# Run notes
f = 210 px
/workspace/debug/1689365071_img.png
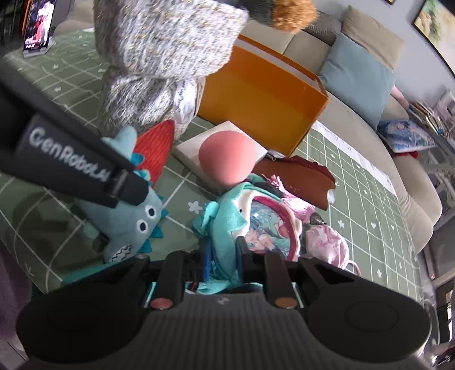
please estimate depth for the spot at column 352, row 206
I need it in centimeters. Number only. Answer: 31.6
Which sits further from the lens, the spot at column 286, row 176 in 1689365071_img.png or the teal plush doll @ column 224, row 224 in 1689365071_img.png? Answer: spot at column 286, row 176 in 1689365071_img.png
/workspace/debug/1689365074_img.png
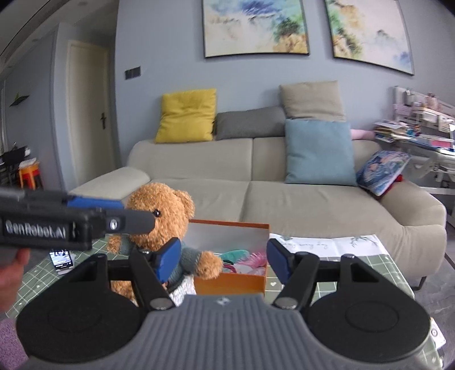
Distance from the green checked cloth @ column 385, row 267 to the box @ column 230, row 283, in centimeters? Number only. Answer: 47.1
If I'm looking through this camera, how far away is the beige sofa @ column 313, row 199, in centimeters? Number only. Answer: 93.3
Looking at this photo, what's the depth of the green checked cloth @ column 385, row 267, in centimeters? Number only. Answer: 46.4
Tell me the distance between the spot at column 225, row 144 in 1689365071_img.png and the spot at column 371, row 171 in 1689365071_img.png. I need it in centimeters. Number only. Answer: 50.0
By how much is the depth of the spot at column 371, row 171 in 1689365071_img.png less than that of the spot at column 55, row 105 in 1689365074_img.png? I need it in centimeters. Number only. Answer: 129.2
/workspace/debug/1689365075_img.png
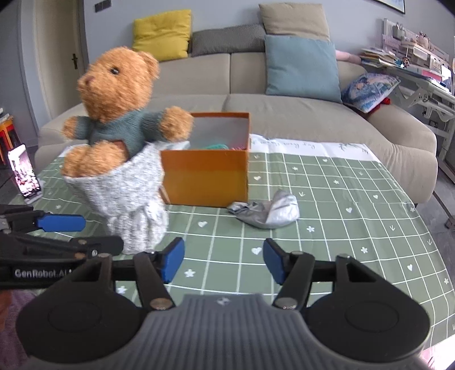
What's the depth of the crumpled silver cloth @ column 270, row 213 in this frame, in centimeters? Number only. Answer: 33.5
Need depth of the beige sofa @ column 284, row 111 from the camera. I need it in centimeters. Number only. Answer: 80.6
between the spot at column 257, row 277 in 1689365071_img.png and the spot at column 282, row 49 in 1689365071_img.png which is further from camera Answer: spot at column 282, row 49 in 1689365071_img.png
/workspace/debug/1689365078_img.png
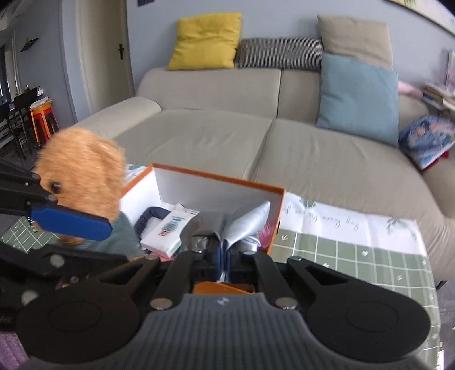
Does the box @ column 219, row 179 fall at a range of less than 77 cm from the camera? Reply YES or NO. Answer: YES
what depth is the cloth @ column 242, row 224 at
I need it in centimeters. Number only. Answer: 13.2
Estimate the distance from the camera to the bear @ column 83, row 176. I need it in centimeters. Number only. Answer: 14.2
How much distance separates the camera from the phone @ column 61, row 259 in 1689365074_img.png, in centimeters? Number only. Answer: 49.1
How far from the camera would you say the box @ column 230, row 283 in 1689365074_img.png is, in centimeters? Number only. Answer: 38.4
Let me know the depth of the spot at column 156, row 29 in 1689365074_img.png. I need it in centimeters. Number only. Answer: 134.9
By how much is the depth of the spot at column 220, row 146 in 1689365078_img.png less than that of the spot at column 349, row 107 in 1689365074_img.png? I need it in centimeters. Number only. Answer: 52.2
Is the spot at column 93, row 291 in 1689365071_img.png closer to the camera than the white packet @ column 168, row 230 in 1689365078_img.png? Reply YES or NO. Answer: YES
